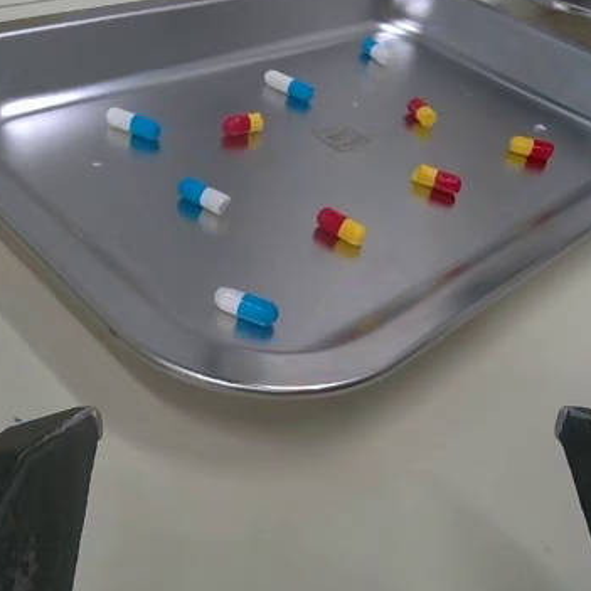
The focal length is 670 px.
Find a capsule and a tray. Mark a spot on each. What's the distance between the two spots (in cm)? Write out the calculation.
Capsule: at (250, 307), depth ≈ 18.7 cm
Tray: at (7, 100), depth ≈ 25.2 cm
Difference across the image ≈ 12.8 cm
Depth difference = 25.2 - 18.7 = 6.5 cm
Straight-line distance = √(difference across the image² + depth difference²) = √(12.8² + 6.5²) = 14.4 cm
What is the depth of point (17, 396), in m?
0.16
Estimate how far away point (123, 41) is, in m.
0.28
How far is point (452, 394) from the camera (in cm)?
18.4
